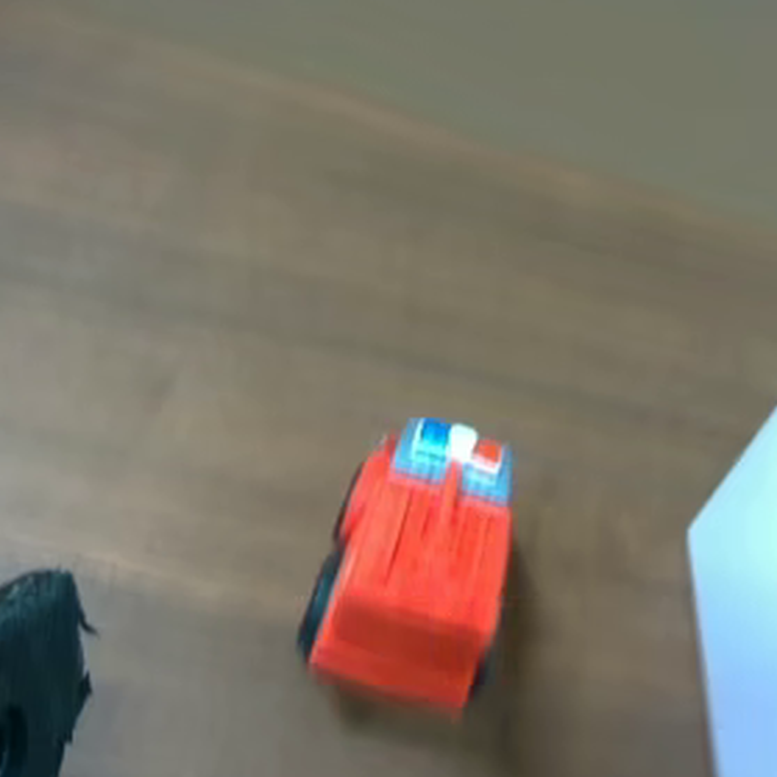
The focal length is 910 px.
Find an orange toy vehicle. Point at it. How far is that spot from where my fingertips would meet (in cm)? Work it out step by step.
Where the fingertips would meet: at (510, 617), depth ≈ 9.5 cm
Orange toy vehicle: at (402, 611), depth ≈ 26.4 cm
Ahead = object depth - fingertip depth = 26.4 - 9.5 = 16.9 cm
Right of the fingertips ≈ -3.3 cm
Down from the fingertips ≈ 5.8 cm
Total distance = √(ahead² + right² + down²) = √(16.9² + (-3.3)² + 5.8²) = 18.2 cm
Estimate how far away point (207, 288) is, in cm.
42.8
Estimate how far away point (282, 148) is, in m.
0.541
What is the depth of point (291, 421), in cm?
38.1
